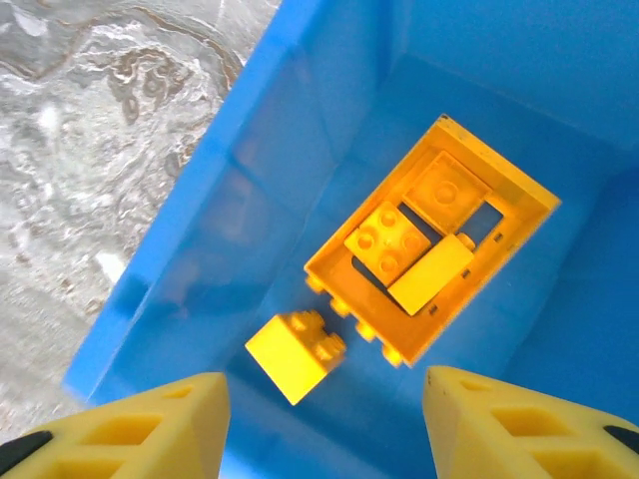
<question>Does the left half of the photo contain less or more of the orange lego near (451, 174) than the right half?</question>
<answer>less</answer>
<question>From the camera's view, to which side is the gripper displaced from the orange lego near (451, 174), right or left?</question>
<answer>left</answer>
